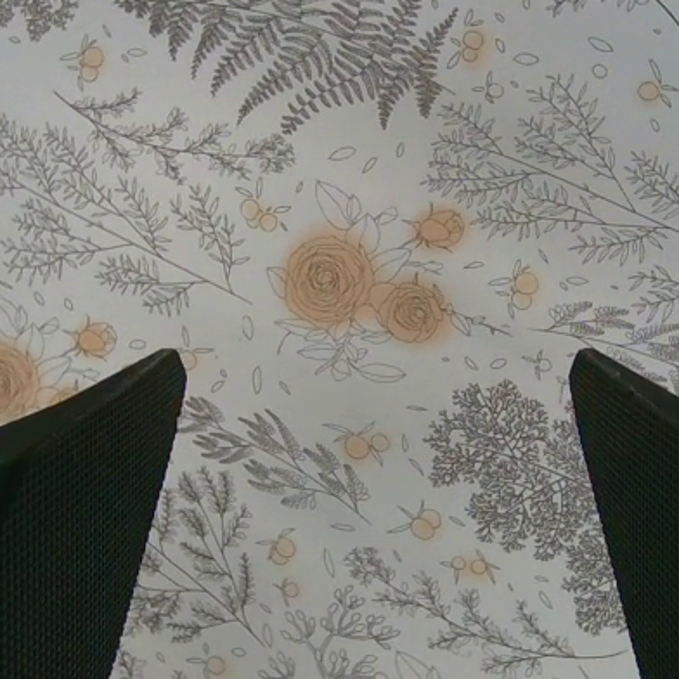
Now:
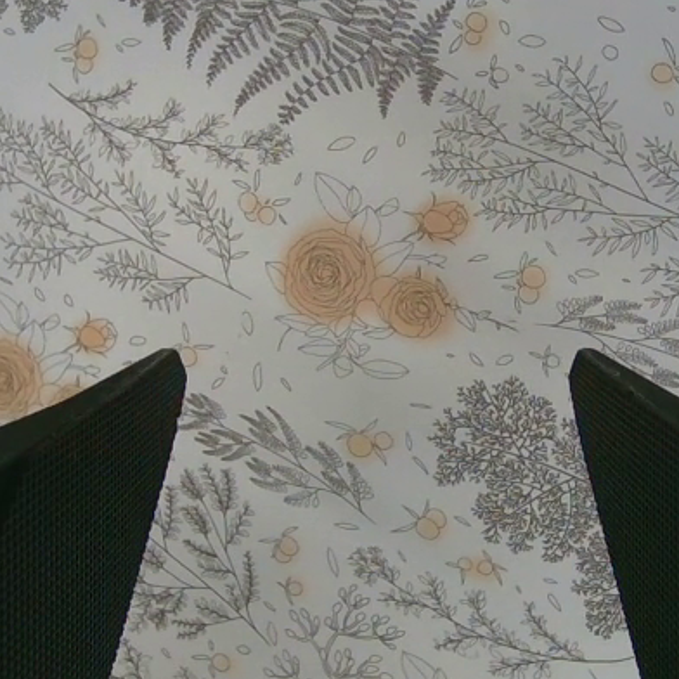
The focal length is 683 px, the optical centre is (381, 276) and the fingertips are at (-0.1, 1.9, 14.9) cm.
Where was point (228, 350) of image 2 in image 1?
[228, 354]
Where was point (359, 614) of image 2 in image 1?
[354, 614]
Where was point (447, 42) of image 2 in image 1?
[445, 58]
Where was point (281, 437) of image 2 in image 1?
[279, 439]
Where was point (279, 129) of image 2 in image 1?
[282, 138]
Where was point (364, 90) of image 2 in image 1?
[365, 103]
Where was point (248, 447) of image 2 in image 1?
[246, 450]
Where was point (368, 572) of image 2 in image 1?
[363, 572]
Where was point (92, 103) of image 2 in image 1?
[97, 110]
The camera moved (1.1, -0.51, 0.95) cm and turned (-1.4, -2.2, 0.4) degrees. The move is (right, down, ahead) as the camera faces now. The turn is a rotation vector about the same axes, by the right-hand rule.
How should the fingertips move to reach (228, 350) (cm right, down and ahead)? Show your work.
In image 1: (228, 354)
Lens distortion: small
With the camera's turn undone = (228, 354) rotated by (1.4, 2.2, -0.4) degrees = (256, 338)
Disparity in x = 256 - 228 = 28 px
Pixels from centre = 256 - 381 = -125 px
Depth = (focal length × move right - pixels from centre × move ahead) / disparity = (683 × 1.1 - (-125) × 0.95) / 28 = (751.3 - (-118.75)) / 28 = 870.05 / 28 = 31.1 cm
Right of the camera = (x - centre x) × depth / focal length = (228 - 381) × 31.1 / 683 = -7.0 cm
Down from the camera = (y - centre y) × depth / focal length = (350 - 276) × 31.1 / 683 = 3.4 cm
Offset = (right, down, depth) - fingertips = (-7.0, 3.4, 31.1) - (-0.1, 1.9, 14.9) = (-6.9, 1.5, 16.2) cm
If I closed now, would that point be between the fingertips? no
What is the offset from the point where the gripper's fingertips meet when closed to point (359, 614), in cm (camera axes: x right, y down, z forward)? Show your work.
In image 1: (354, 614)
Lens distortion: small
With the camera's turn undone = (354, 614) rotated by (1.4, 2.2, -0.4) degrees = (383, 593)
Disparity in x = 383 - 359 = 24 px
Pixels from centre = 383 - 381 = 2 px
Depth = (focal length × move right - pixels from centre × move ahead) / disparity = (683 × 1.1 - 2 × 0.95) / 24 = (751.3 - 1.9) / 24 = 749.4 / 24 = 31.2 cm
Right of the camera ≈ -1.0 cm
Down from the camera ≈ 15.6 cm
Offset = (right, down, depth) - fingertips = (-1.0, 15.6, 31.2) - (-0.1, 1.9, 14.9) = (-0.9, 13.7, 16.3) cm
If I closed now, would that point be between the fingertips? no
